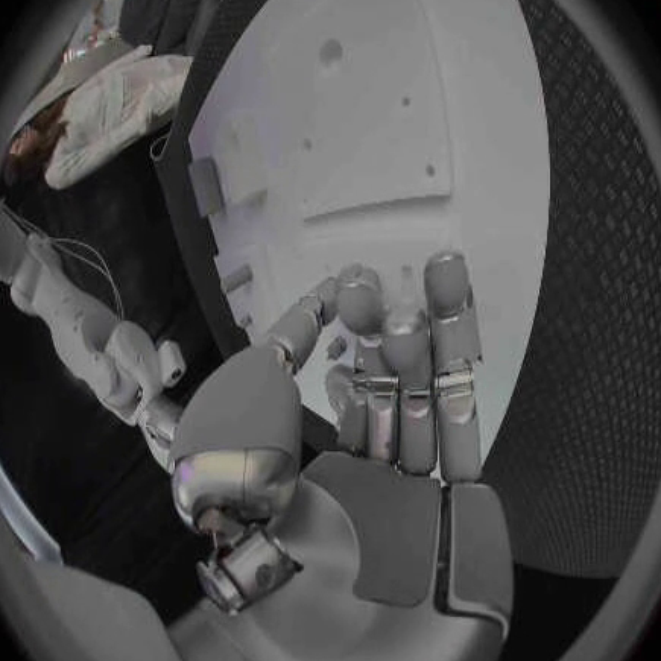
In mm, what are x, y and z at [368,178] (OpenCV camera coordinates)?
(21, -69, 105)

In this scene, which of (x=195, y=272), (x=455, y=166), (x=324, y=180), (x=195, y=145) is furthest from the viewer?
(x=195, y=272)

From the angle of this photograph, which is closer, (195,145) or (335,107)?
(335,107)

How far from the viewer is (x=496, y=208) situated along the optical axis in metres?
0.074

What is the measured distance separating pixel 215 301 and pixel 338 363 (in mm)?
381

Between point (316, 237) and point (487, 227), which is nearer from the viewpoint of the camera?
point (487, 227)

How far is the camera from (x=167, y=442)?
21.2cm

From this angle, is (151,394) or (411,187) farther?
(151,394)

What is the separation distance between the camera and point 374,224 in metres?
0.124

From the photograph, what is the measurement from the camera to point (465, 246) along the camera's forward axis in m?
0.093

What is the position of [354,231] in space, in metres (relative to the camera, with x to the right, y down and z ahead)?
(0.017, -0.054, 0.135)

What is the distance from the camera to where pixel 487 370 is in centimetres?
11.1

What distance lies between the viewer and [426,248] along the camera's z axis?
0.102 metres

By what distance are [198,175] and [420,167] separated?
23.7cm

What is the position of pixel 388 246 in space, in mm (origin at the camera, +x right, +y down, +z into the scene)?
(34, -40, 116)

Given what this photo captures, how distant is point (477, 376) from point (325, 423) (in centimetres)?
24.8

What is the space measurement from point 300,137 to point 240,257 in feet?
0.477

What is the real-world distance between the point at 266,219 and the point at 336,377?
0.145 metres

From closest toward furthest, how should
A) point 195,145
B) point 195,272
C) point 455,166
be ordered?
point 455,166
point 195,145
point 195,272

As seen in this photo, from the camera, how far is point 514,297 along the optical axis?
3.30 inches

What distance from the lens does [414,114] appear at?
74 mm

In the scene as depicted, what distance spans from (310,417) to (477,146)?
35.6 cm

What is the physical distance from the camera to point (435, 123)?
70 millimetres
